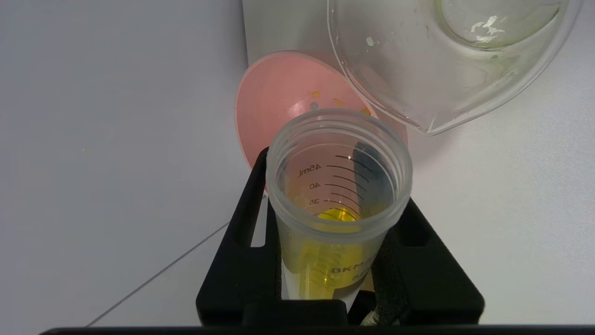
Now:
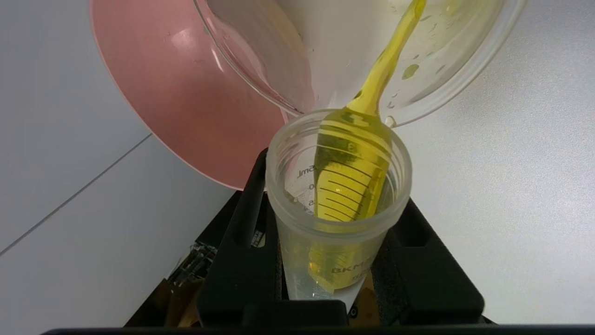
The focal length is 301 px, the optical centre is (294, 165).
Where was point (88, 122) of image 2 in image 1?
[208, 188]
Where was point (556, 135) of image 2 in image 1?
out of view
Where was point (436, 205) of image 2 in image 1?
[558, 266]
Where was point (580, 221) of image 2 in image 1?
out of view
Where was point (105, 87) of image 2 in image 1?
[225, 160]
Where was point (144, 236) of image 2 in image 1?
hidden
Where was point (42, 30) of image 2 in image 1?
[196, 115]
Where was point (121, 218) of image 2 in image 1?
hidden
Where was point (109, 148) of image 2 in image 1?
[218, 214]
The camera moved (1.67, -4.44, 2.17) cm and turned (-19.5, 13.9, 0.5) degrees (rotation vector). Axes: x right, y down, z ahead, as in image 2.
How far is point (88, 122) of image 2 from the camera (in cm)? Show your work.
Same point in image 1: (208, 188)
Lens distortion: small
Corrected for the turn = (208, 188) rotated by (19.5, -13.9, -0.5) degrees = (116, 81)
Shift in y = 81 − 122 = -41 px
Pixels from centre = 81 − 165 = -84 px
Depth = (focal length × move down − pixels from centre × move ahead) ÷ shift = (301 × (-4.44) − (-84) × 2.17) ÷ (-41) = (-1336.44 − (-182.28)) ÷ (-41) = -1154.16 ÷ (-41) = 28.2 cm
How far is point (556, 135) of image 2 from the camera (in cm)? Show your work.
Same point in image 1: out of view, so can't triangulate
Depth ≈ 16.4 cm
